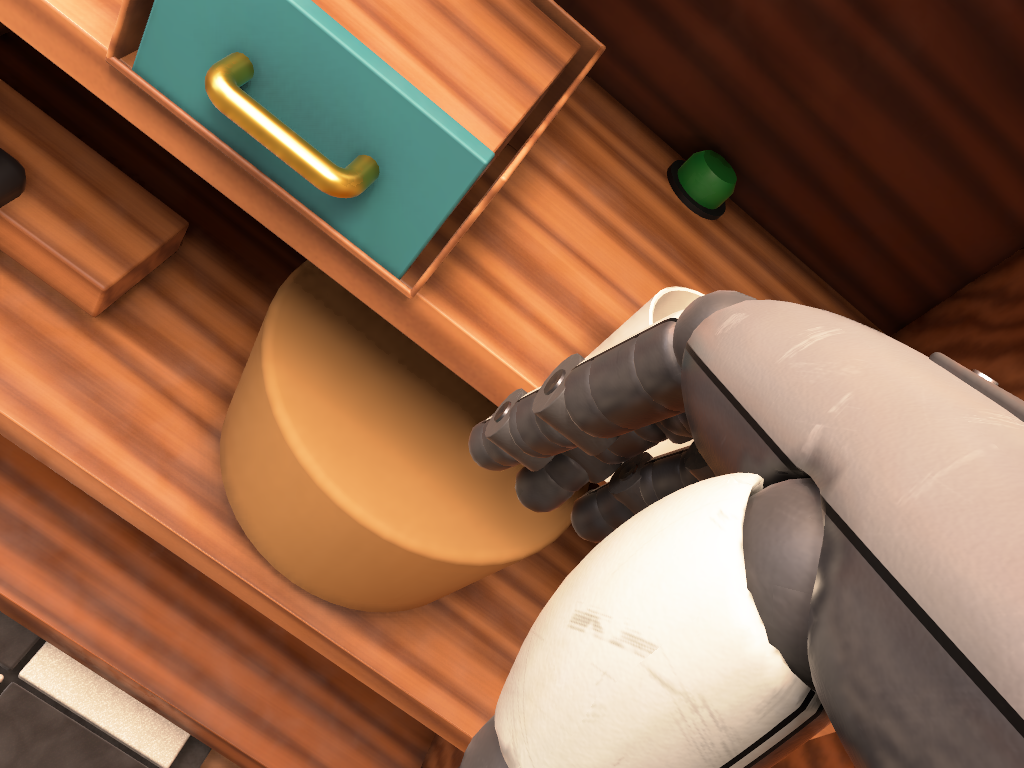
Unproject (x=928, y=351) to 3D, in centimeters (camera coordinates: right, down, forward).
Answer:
(39.1, -3.0, 81.7)

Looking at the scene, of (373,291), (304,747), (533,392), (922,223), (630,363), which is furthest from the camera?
(304,747)

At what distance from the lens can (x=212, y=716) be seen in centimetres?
108.7

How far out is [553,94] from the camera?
2.132 ft

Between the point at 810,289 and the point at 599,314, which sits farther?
the point at 810,289

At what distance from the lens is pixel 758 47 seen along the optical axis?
767mm

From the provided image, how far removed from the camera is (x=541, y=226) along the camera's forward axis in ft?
2.143

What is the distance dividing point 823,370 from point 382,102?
0.413 m

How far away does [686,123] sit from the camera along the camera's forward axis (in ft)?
2.721

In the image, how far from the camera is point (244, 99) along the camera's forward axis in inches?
17.71

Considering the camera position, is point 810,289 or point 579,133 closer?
point 579,133

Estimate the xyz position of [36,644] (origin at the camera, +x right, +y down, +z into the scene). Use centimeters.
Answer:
(-59.1, 32.4, 108.2)

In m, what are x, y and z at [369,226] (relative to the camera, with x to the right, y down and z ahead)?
(-0.084, -0.093, 0.512)

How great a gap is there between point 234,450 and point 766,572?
2.600 ft

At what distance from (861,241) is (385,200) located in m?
0.540

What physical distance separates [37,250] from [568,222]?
1.707 feet

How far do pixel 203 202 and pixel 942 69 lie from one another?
797 mm

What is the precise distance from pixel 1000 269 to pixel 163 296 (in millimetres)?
840

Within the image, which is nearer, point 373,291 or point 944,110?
point 373,291

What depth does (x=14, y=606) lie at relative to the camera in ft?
3.411

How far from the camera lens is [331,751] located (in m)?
1.146

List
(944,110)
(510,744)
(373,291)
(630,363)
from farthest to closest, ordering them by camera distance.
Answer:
(944,110)
(373,291)
(630,363)
(510,744)

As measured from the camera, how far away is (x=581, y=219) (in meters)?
0.689
